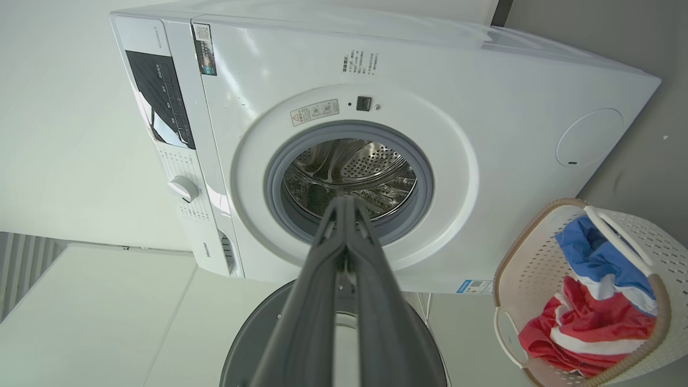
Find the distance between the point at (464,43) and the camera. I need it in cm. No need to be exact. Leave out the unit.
36
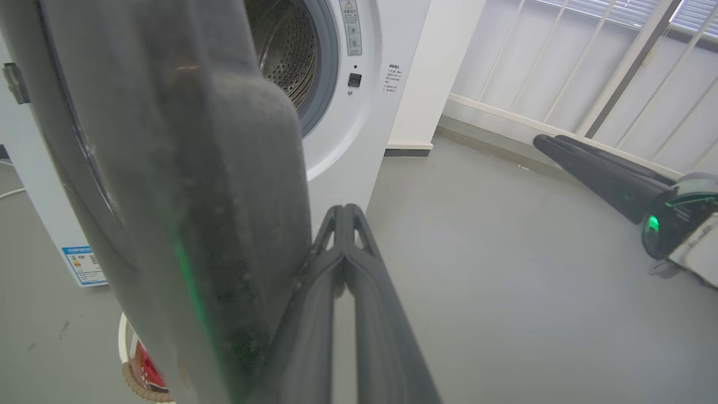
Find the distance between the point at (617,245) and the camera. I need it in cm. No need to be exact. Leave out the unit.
111
